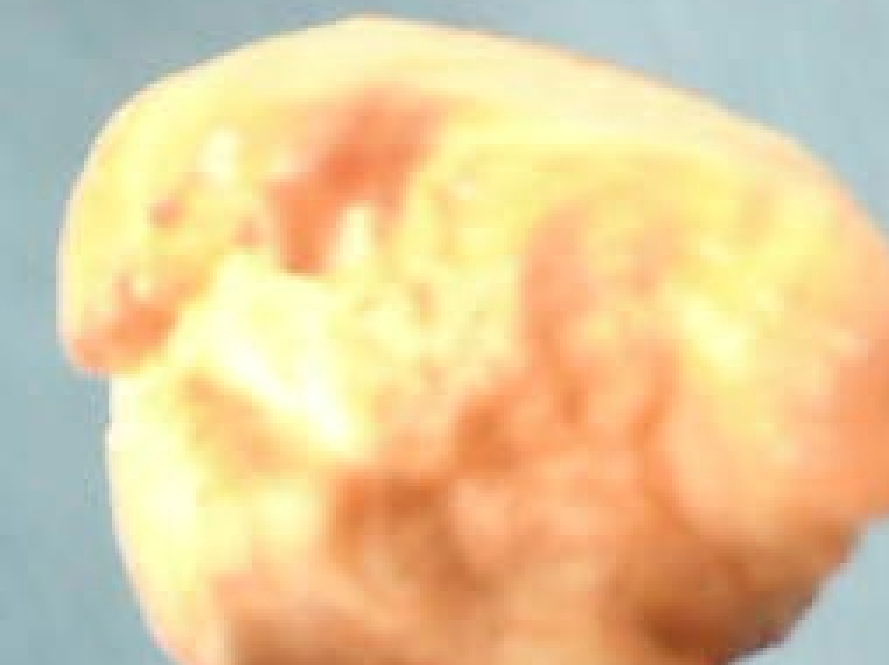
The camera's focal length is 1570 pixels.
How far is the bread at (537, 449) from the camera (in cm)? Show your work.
Physical span ≈ 4.6 cm
Edge pixels: (114, 121), (778, 636)
Span in pixels = √((778 − 114)² + (636 − 121)²) = 840 px
Distance = focal length × physical span / span in pixels = 1570 × 4.6 / 840 = 8.6 cm
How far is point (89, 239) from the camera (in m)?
0.087
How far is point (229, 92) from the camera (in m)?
0.088
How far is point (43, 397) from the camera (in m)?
0.337
